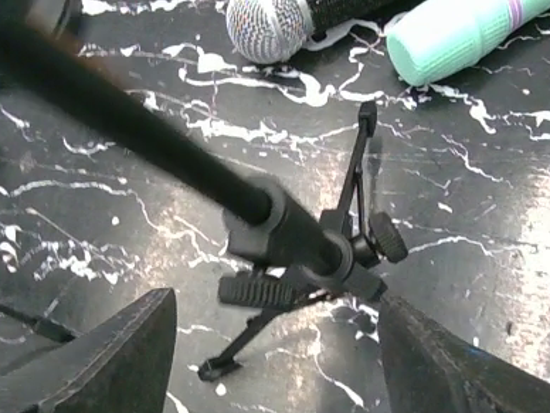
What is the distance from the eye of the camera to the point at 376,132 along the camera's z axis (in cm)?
34.0

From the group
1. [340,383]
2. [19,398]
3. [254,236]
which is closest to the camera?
[19,398]

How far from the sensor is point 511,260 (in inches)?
11.88

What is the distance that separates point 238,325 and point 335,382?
6.4 centimetres

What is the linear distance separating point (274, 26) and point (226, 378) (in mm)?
203

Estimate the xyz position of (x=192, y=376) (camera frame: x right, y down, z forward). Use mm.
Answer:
(-48, 98, 314)

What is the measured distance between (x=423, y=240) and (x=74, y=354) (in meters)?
0.25

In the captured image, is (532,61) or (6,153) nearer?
(532,61)

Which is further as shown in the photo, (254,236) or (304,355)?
(304,355)

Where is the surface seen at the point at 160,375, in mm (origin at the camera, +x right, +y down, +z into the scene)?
(-27, 40, 130)

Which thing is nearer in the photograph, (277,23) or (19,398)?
(19,398)

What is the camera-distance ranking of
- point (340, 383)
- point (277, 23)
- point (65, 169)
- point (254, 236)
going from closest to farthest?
point (254, 236), point (340, 383), point (277, 23), point (65, 169)

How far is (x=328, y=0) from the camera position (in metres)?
0.33

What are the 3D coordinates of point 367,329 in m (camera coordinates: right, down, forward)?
(0.052, 0.069, 0.304)

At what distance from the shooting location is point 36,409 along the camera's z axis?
70 mm

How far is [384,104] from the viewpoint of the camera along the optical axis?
34.5cm

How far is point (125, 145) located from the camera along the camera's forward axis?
0.326 feet

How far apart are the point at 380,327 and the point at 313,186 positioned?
0.656 feet

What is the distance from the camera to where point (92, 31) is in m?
0.41

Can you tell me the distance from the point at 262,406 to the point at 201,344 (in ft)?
0.17

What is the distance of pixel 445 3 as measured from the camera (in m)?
0.31

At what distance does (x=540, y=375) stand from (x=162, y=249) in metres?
0.23

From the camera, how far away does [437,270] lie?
30.7 centimetres
